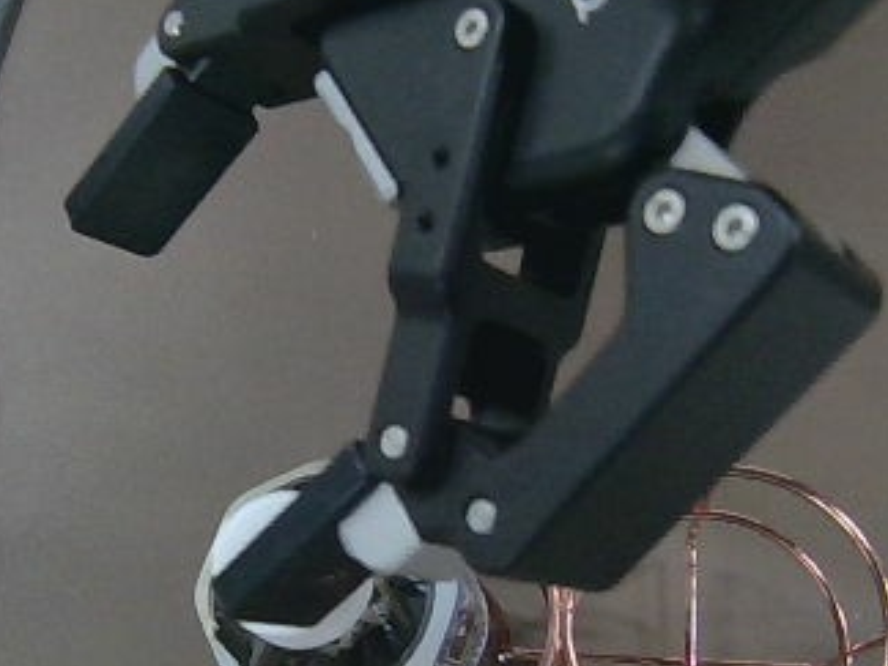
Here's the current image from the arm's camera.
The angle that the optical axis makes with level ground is 68 degrees.
